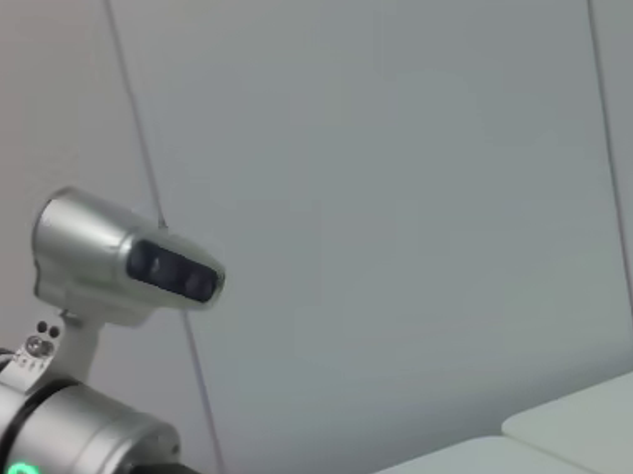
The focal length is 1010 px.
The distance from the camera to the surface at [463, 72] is 33.7 inches.
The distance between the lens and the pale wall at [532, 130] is 34.7 inches.
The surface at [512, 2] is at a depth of 33.9 inches.
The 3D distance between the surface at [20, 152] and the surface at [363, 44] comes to 10.9 inches.
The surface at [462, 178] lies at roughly 34.1 inches from the camera.
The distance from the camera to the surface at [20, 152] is 29.9 inches.
